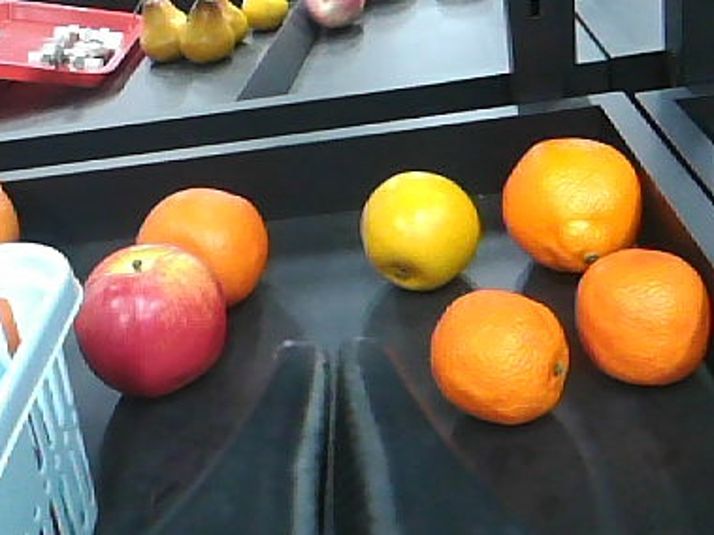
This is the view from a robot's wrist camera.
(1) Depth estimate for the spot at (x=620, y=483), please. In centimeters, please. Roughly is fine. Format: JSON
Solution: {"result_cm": 49}
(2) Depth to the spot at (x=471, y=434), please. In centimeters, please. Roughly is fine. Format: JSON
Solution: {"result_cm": 53}
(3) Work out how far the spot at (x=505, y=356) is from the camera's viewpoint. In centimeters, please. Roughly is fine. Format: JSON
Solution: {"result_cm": 50}
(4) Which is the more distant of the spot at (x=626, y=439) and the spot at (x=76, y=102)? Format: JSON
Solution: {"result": "spot at (x=76, y=102)"}
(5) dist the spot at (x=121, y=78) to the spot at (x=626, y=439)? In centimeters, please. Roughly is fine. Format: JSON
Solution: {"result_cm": 93}
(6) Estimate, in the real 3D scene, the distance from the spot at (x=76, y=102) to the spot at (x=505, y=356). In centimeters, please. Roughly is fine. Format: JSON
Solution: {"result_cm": 85}
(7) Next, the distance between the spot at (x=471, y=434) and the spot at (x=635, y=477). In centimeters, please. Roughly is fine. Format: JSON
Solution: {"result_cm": 9}
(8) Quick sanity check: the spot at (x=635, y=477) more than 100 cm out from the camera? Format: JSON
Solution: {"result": false}
